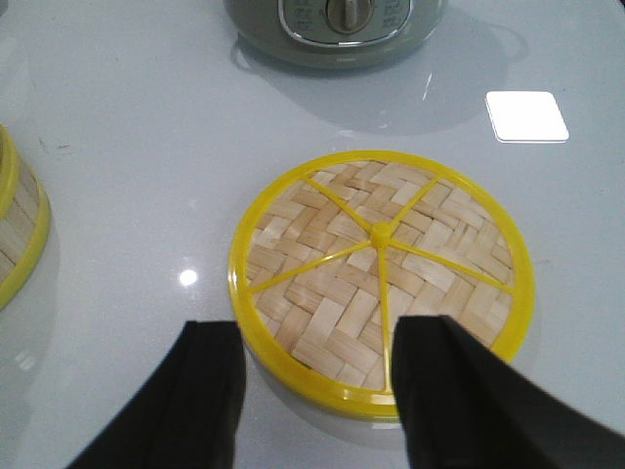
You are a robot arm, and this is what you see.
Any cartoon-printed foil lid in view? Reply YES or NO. NO.
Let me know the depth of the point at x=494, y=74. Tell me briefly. 508mm from the camera.
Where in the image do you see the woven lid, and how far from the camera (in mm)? x=380, y=277, 317mm
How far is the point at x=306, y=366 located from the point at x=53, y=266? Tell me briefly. My estimate is 214mm.
